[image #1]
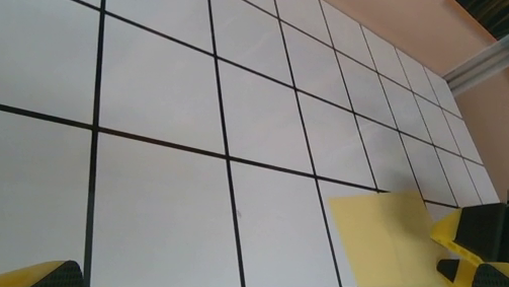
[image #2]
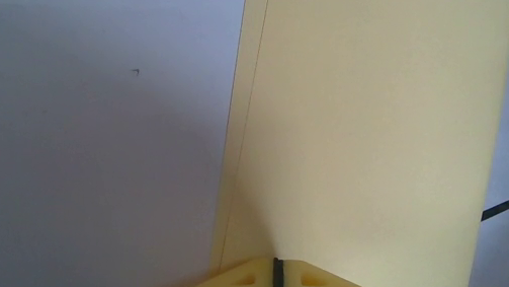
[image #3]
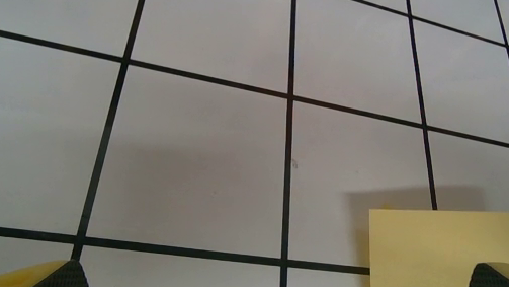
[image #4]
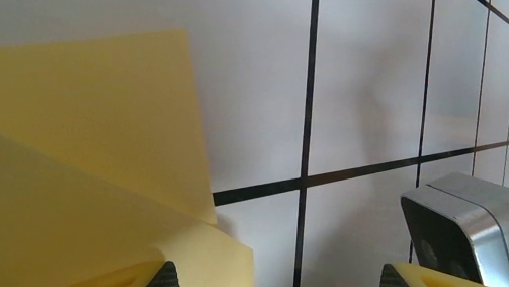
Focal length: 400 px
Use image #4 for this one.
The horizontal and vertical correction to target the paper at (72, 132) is 1.6 inches left and 1.5 inches up.
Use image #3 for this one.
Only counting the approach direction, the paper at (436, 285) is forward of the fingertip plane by 3.4 inches.
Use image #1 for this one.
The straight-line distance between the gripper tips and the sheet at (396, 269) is 13.0 inches.
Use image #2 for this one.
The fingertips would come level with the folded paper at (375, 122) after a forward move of 1.2 inches.
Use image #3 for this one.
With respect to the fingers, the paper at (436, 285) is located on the right.
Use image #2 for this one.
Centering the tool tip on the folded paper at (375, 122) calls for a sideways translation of 1.1 inches right.
